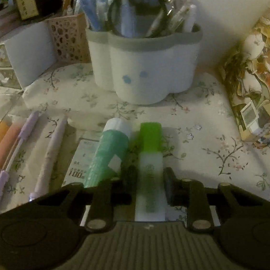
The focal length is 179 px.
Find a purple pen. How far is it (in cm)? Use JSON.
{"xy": [15, 150], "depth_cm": 16.9}
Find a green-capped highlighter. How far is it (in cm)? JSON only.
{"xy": [150, 155], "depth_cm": 15.2}
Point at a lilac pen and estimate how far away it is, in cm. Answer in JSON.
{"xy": [51, 155], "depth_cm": 16.6}
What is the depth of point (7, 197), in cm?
13.6
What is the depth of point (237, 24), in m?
0.231
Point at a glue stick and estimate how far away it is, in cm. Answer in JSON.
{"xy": [107, 155], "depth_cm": 14.8}
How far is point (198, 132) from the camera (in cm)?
20.0
